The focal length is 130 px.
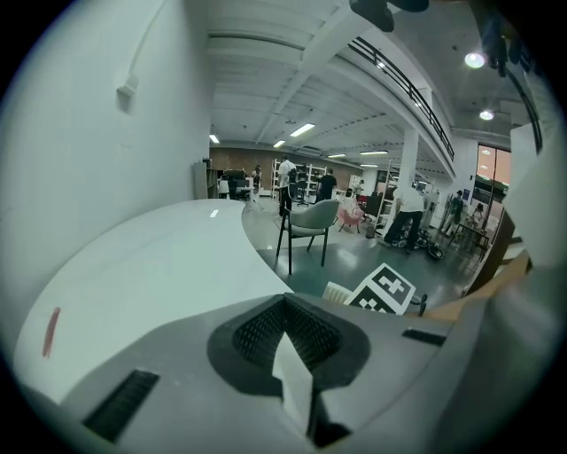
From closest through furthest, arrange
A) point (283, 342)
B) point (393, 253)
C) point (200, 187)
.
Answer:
point (283, 342)
point (200, 187)
point (393, 253)

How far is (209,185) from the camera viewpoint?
1.500m

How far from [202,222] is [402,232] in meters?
3.536

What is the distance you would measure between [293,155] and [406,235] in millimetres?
4611

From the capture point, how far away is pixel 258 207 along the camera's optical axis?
457.3 cm

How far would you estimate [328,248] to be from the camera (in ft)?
6.432

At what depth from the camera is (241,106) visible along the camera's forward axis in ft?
7.866

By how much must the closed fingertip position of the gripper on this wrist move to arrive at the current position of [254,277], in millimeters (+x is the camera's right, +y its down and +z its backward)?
(-59, 36, -125)

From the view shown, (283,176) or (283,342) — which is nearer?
(283,342)

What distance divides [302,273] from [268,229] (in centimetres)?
161.9

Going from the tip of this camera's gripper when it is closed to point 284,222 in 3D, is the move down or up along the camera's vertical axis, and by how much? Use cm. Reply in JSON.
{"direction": "up", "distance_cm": 12.2}

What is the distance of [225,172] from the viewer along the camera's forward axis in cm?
357.6

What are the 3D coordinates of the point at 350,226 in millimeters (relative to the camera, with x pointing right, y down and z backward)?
(1994, -69, -3715)

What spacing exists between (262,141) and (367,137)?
3839 millimetres

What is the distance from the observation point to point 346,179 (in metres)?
5.032

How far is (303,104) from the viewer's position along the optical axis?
228.4 centimetres

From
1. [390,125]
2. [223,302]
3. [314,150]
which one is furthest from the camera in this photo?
[314,150]

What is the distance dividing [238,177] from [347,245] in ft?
11.517

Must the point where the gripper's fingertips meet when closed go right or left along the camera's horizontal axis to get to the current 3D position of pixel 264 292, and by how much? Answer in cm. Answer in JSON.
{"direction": "left", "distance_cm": 3.8}

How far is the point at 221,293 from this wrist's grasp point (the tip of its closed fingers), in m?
0.140

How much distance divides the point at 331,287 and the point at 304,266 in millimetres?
1214

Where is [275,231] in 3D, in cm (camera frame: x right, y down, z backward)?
(-15.6, 6.1, -272.7)

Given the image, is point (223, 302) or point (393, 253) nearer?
point (223, 302)

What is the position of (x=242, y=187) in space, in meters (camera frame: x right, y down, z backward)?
(-1.242, -1.273, -3.938)

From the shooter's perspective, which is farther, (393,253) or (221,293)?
(393,253)

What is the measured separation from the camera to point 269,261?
4.996 ft

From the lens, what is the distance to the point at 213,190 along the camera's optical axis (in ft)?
5.687
